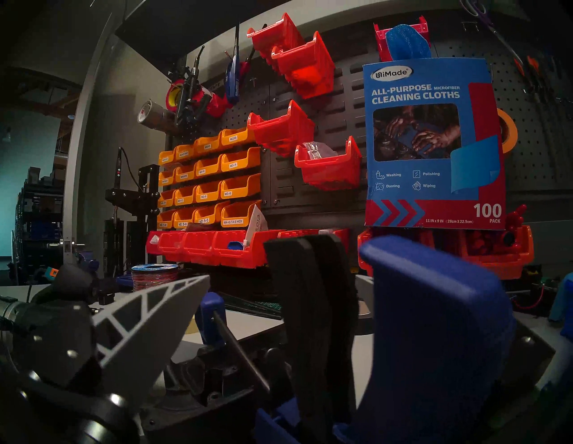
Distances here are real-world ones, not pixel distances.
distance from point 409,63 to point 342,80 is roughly 29.9 cm
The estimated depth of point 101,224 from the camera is 128.3 cm.
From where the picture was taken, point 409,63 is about 25.9 cm away.
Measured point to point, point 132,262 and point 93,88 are 118.1 cm apart.
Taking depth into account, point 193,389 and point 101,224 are 162.8 cm apart.
